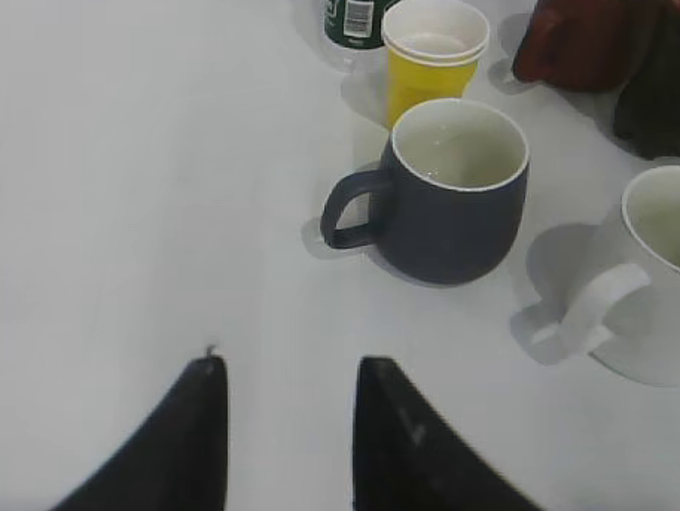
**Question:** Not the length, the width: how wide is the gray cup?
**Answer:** 3.4 inches

